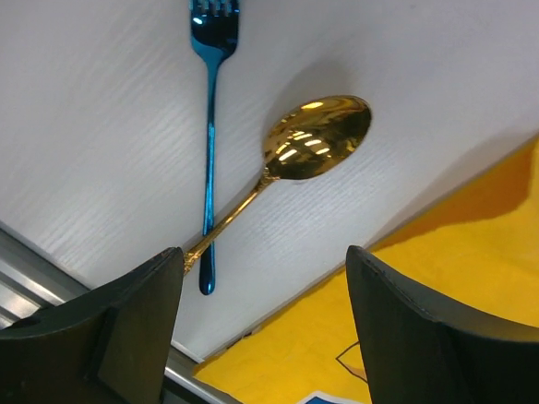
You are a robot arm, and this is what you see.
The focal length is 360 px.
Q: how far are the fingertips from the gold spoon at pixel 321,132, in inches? 2.9 inches.
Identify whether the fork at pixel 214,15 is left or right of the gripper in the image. I'm going with left.
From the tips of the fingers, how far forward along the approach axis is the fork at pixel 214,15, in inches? The fork at pixel 214,15: 4.1 inches.
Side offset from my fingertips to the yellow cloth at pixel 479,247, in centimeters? 14.8 centimeters right.
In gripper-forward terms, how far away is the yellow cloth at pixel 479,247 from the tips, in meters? 0.058 meters along the approach axis.
